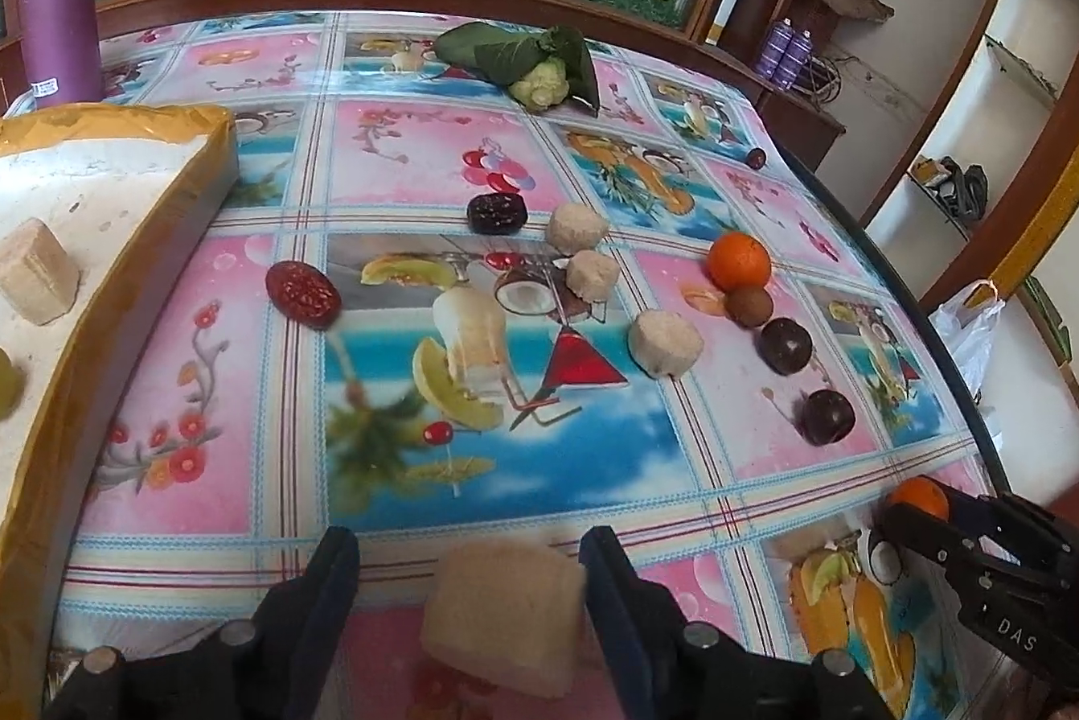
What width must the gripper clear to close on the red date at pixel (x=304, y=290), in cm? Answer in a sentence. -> The red date at pixel (x=304, y=290) measures 1.9cm across.
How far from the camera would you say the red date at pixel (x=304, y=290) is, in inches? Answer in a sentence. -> Measured from the camera, the red date at pixel (x=304, y=290) is 6.1in away.
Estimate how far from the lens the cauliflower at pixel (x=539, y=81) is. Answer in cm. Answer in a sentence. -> The cauliflower at pixel (x=539, y=81) appears at a camera distance of 28.9cm.
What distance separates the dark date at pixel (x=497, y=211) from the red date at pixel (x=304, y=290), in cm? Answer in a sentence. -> Going straight from the dark date at pixel (x=497, y=211) to the red date at pixel (x=304, y=290) covers 9.2cm.
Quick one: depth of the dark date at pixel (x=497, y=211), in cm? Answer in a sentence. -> The z-distance from the camera to the dark date at pixel (x=497, y=211) is 19.9cm.
